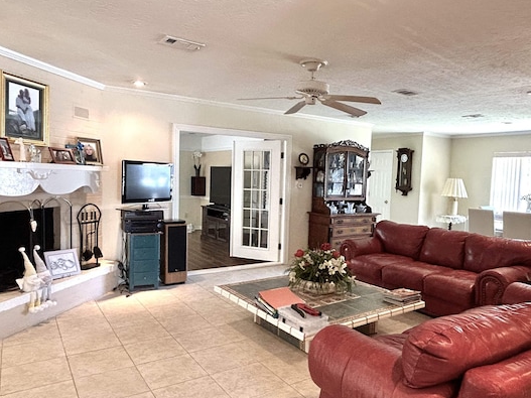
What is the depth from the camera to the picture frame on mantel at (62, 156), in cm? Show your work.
Edge pixels: (48, 147), (76, 163)
True span across the line of sight ≈ 31.4 cm
Apparent span = sqrt((76 - 48)^2 + (163 - 147)^2) = 32 px
Focal length ≈ 410 px
Depth = focal length * true span / apparent span = 410 * 31.4 / 32 = 402.3 cm
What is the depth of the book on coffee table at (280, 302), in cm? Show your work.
Edge pixels: (256, 296), (304, 302)
True span across the line of sight ≈ 36.9 cm
Apparent span = sqrt((304 - 256)^2 + (302 - 296)^2) = 48 px
Depth = focal length * true span / apparent span = 410 * 36.9 / 48 = 315.2 cm
